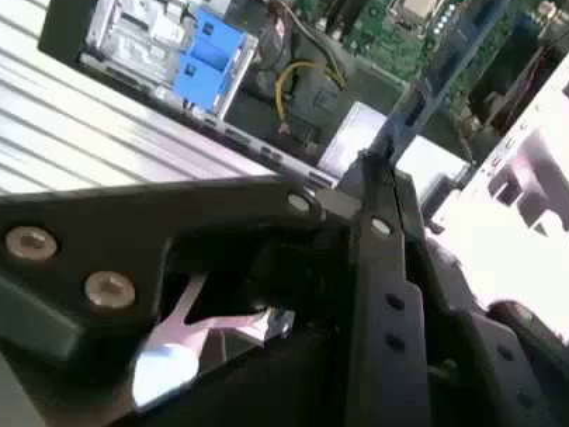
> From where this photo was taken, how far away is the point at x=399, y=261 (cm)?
11.0 cm
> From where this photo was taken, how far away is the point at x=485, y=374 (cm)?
8.6 cm
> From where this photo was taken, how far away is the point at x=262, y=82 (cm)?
31.4 cm
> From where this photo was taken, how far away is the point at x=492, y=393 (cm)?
8.1 cm
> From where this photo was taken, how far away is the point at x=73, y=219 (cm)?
8.6 cm
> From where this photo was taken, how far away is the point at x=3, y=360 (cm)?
7.5 cm
